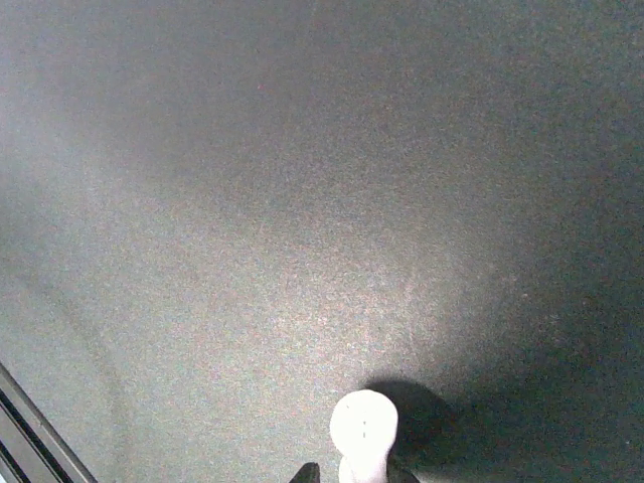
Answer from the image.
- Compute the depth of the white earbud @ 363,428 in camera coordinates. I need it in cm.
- Around 10.4 centimeters
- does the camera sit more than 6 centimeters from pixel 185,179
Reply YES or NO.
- YES
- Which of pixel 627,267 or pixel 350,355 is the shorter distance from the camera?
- Pixel 627,267
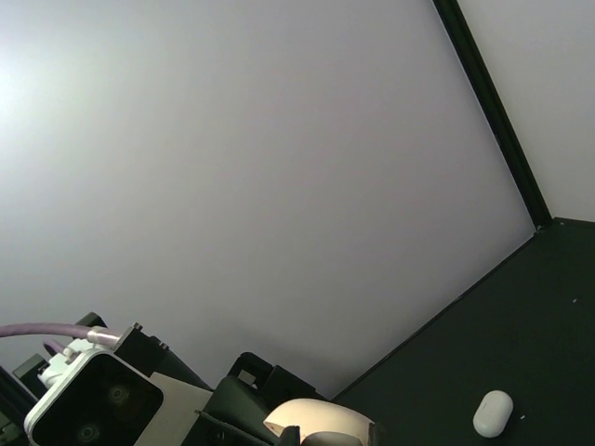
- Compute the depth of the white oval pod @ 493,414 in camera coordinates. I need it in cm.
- Around 50.5 centimeters
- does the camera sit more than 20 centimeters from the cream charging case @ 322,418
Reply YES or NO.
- NO
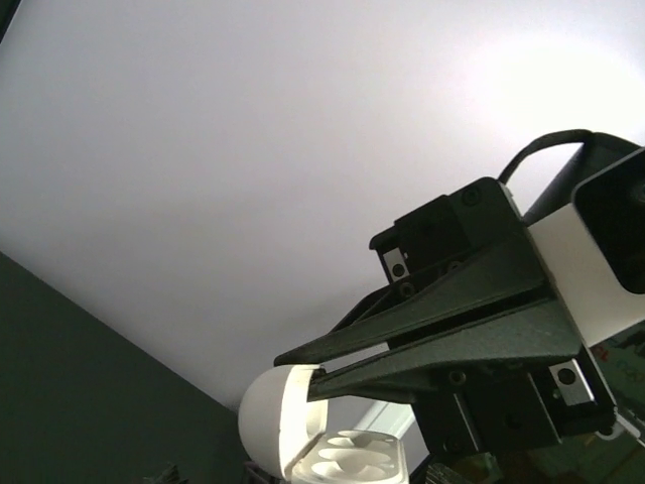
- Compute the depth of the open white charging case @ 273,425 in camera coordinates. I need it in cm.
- Around 9.7 centimeters
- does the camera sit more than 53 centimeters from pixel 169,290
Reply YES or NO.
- YES
